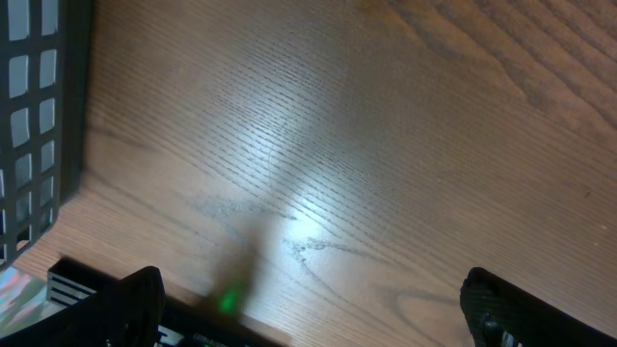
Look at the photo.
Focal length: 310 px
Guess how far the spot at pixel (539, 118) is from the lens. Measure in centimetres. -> 23.1 centimetres
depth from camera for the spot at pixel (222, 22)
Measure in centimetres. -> 23.1 centimetres
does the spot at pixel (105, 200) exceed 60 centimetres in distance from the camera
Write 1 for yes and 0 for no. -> 0
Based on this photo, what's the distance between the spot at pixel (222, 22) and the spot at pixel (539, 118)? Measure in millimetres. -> 246 millimetres
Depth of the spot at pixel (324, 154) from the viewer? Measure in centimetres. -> 26.9 centimetres
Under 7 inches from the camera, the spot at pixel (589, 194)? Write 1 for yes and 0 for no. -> 0
